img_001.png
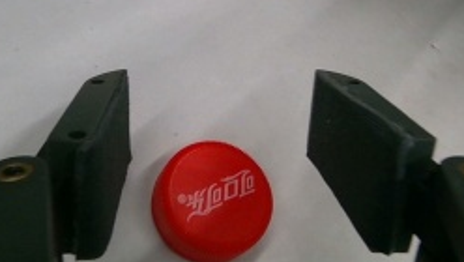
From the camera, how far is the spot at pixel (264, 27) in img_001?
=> It's about 152 mm away.
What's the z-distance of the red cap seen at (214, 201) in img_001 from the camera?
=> It's roughly 107 mm from the lens.
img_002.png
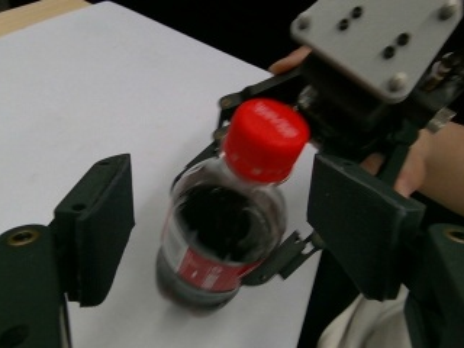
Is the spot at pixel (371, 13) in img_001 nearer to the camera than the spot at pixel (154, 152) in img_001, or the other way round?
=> The nearer one is the spot at pixel (154, 152) in img_001.
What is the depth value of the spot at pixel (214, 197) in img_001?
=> Roughly 107 mm.
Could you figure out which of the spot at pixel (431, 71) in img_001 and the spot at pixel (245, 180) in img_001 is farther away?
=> The spot at pixel (431, 71) in img_001 is deeper.
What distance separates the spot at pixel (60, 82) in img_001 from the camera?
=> Maybe 115 mm.
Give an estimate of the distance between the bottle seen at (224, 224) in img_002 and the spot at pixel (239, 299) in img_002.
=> Somewhere around 145 mm.
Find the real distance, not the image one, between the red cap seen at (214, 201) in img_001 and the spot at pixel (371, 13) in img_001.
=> Best guess: 115 mm.
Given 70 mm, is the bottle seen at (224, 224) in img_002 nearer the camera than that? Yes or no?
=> No.
